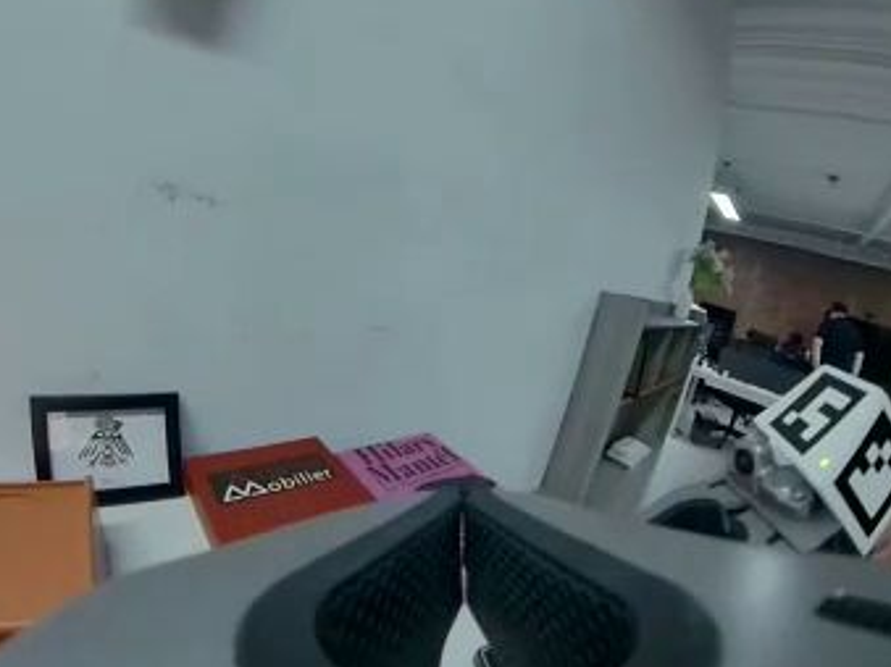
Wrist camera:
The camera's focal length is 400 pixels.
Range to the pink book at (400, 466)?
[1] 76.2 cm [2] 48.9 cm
[2] 48.9 cm

